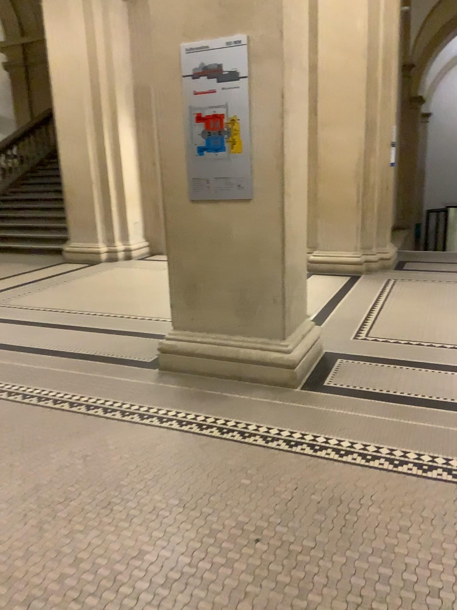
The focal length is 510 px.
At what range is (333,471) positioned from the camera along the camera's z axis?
2305 millimetres

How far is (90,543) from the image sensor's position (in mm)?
1907

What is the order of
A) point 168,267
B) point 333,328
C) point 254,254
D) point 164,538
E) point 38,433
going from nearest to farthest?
point 164,538
point 38,433
point 254,254
point 168,267
point 333,328

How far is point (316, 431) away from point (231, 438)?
0.45m

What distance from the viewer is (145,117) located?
3338 millimetres

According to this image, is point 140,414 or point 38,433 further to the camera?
point 140,414

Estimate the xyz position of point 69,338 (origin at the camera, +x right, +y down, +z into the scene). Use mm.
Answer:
(-1336, 338, 4270)

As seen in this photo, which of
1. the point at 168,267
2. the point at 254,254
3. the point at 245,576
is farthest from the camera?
the point at 168,267

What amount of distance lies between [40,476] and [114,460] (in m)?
0.34

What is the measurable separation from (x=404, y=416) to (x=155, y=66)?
2551 millimetres

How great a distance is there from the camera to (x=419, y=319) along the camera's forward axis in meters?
4.34

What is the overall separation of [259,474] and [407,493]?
0.64 meters

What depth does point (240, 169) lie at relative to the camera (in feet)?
10.0

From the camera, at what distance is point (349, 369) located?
3.47 meters

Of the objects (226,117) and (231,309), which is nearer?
(226,117)

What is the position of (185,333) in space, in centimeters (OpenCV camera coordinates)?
(-29, 24, 348)

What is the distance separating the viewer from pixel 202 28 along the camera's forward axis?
294 centimetres

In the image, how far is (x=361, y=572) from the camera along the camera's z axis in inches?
68.2

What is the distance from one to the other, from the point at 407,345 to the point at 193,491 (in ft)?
7.39

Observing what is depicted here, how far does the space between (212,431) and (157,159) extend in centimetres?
176

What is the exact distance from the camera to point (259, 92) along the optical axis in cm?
290

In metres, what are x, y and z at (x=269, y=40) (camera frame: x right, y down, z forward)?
(0.23, -1.43, 2.82)

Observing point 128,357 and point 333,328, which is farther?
point 333,328
